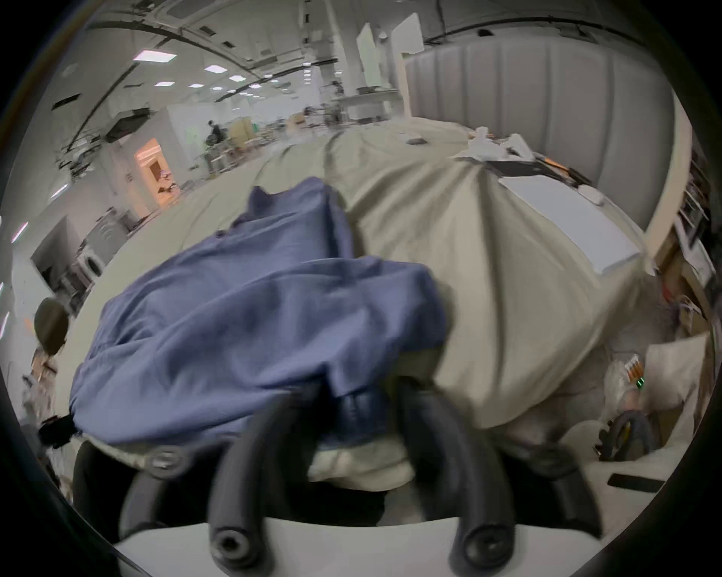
The spot at pixel (205, 129) is at a depth of 396 cm.
How much farther the spot at pixel (417, 106) is than the spot at pixel (460, 311) from the camera: 60 cm.
The camera sees the spot at pixel (275, 152) at a depth of 75 cm.
